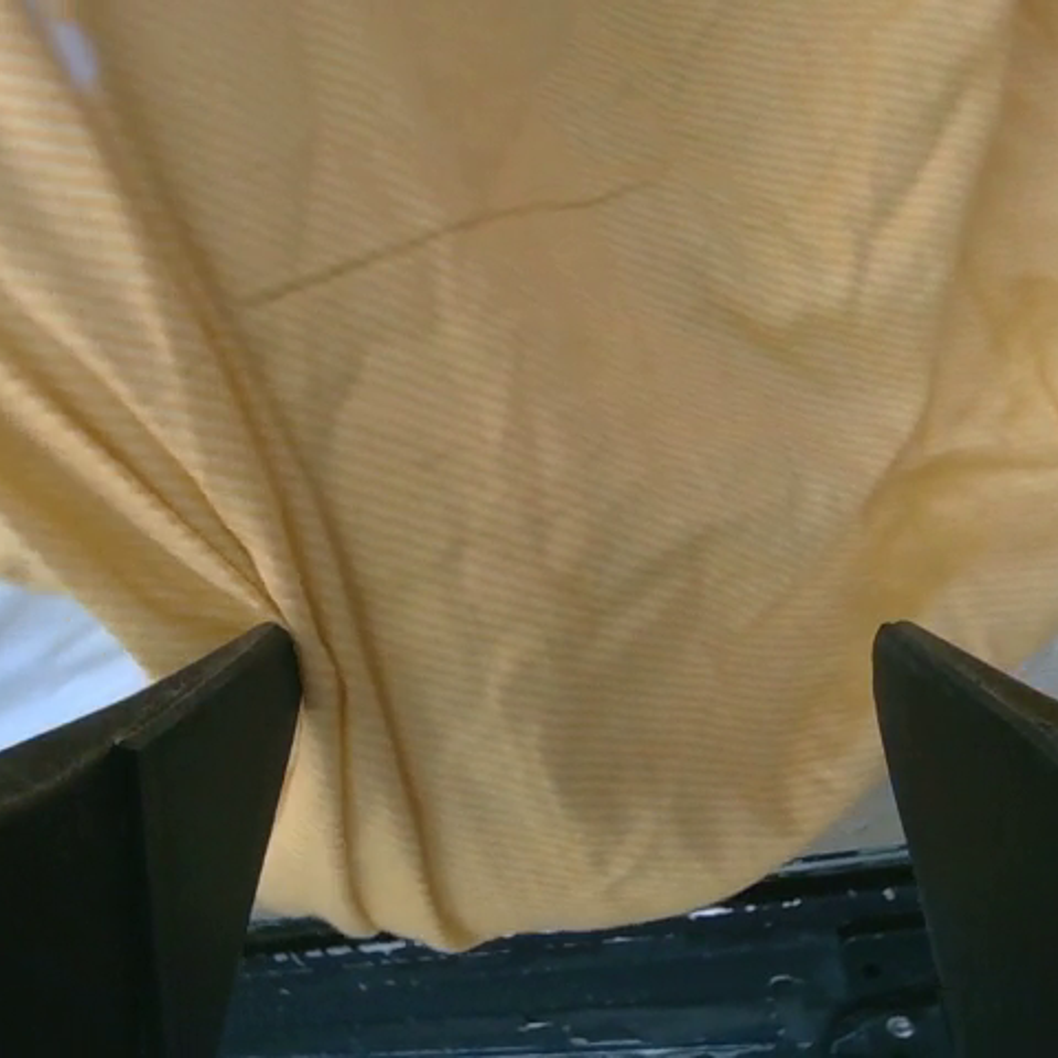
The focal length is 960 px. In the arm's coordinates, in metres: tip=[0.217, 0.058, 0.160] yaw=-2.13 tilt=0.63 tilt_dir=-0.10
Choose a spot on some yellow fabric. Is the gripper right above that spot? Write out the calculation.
Yellow fabric: at (825, 331)
Spot straight below the gripper: (754, 435)
Gap right in the image ≈ 0.027 m
Gap up in the image ≈ 0.040 m
Image right, in the arm's axes = (cos(yaw), sin(yaw)) = (cos(-2.13), sin(-2.13)) = (-0.531, -0.848)
Image up, in the arm's axes = (-sin(yaw), cos(yaw)) = (0.848, -0.531)
Move = gap right · image right + gap up · image up = 0.027 · (-0.531, -0.848) + 0.040 · (0.848, -0.531) = (0.020, -0.044) m
Goal = tip + move = (0.217, 0.058) + (0.020, -0.044) = (0.237, 0.014) m
Length of the move = √(0.020² + (-0.044)²) = 0.048 m
Lined up (within 0.02 m)? 0.048 ≥ 0.02, so no
